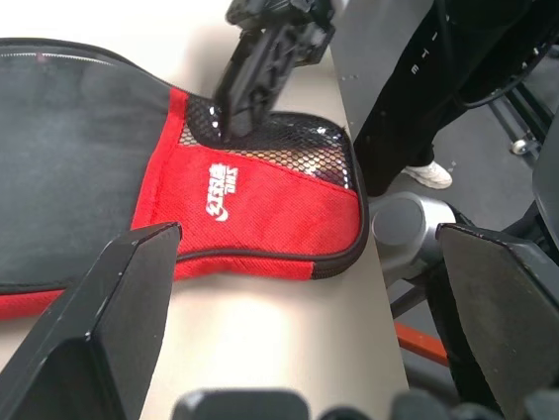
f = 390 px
Depth of pixel (x=282, y=286) from the viewer (inches)? 8.3
Distance from camera: which is greater, pixel (x=88, y=243) or pixel (x=323, y=233)? pixel (x=323, y=233)
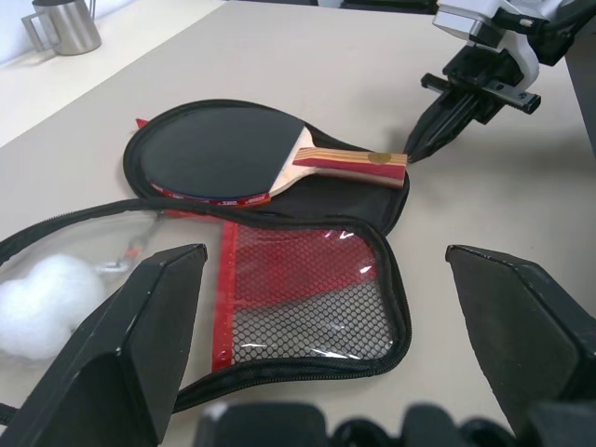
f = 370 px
Depth of pixel (x=328, y=145) from the viewer (inches)? 14.0
Distance from camera: which is greater, pixel (x=114, y=223) or pixel (x=136, y=142)? pixel (x=136, y=142)
